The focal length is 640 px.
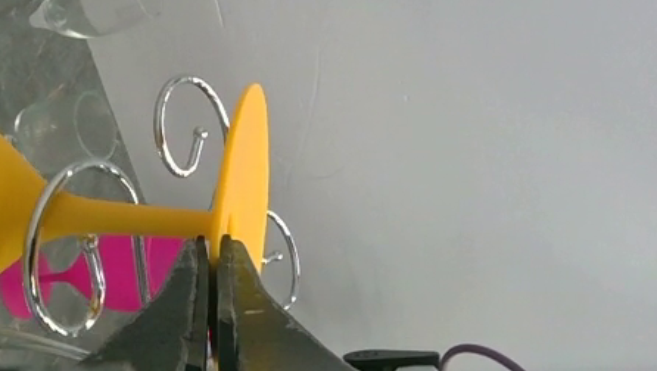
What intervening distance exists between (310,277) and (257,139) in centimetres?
79.2

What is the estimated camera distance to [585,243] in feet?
2.875

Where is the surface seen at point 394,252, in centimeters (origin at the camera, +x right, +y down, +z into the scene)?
(8.6, 9.2, 91.6)

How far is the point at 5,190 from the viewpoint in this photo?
152mm

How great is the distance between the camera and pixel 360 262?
0.929m

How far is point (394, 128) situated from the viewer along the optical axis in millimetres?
833

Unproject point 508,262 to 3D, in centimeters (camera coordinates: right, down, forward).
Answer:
(23.4, 10.2, 90.3)

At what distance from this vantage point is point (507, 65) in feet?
2.562

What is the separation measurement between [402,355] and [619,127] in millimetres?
396

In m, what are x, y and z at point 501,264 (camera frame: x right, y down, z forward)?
(0.225, 0.104, 0.904)

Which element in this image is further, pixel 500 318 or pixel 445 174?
pixel 500 318

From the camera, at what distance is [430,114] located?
81.7 centimetres

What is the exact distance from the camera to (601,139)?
0.811m

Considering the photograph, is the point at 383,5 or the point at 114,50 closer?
the point at 383,5

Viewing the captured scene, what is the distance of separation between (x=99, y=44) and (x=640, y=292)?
77.8cm

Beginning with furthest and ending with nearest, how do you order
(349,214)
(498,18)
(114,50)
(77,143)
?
(349,214)
(114,50)
(498,18)
(77,143)

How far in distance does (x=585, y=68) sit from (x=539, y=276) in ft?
0.936

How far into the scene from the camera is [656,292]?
2.942 feet

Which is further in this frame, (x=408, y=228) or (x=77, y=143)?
(x=408, y=228)

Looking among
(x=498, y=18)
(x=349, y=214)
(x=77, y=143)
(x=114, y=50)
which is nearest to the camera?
(x=77, y=143)

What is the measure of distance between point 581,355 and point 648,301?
0.394 ft

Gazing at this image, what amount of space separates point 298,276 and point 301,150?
20.3cm

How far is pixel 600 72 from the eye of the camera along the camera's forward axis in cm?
77.5
